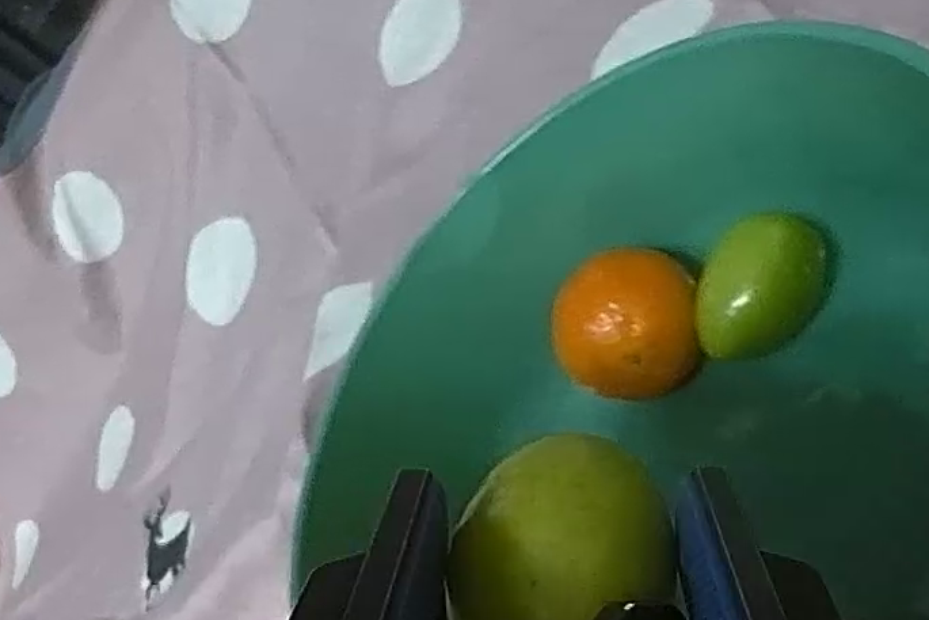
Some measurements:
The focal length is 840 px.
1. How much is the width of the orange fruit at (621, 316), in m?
0.043
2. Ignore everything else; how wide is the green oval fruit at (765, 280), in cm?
3.6
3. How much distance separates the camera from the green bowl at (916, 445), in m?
0.193
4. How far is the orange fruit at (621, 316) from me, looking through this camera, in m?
0.237
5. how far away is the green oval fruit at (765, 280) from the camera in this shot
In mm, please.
222
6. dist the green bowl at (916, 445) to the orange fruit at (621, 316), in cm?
8.9
